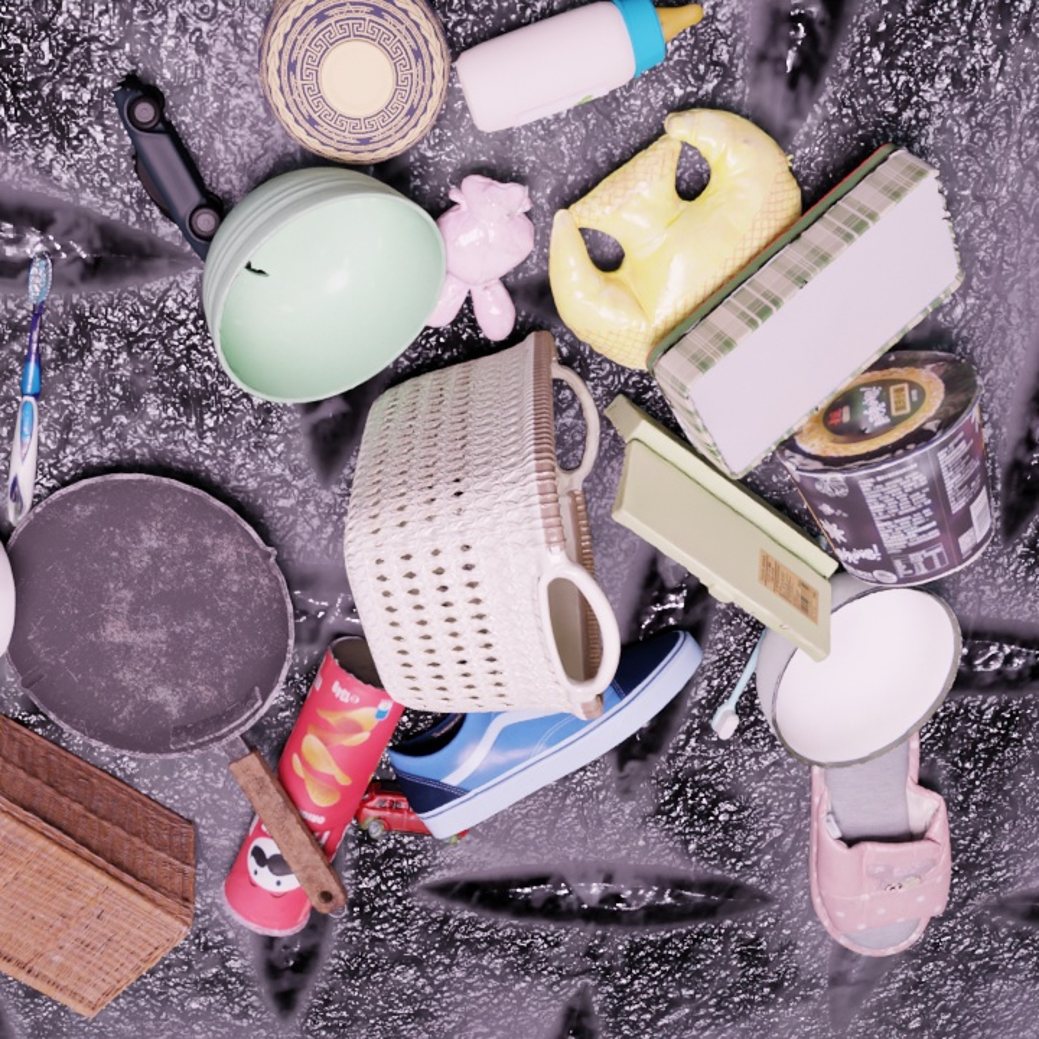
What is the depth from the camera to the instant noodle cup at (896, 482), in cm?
87.0
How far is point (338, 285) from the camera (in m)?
0.75
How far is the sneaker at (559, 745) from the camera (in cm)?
95.8
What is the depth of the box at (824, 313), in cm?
82.1
